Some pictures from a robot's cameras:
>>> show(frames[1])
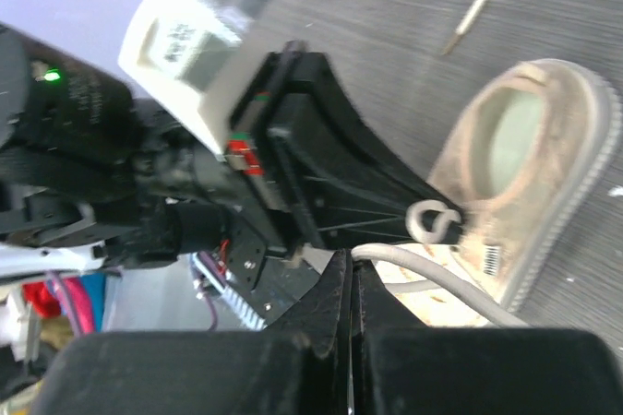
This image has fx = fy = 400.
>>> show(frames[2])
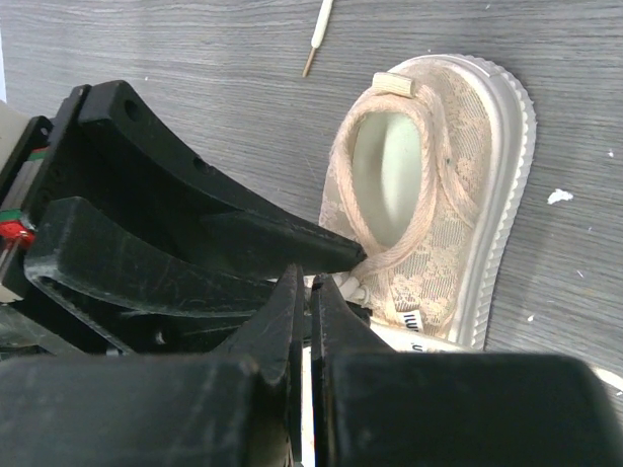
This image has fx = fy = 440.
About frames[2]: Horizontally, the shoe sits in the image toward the right.
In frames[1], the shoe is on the right.
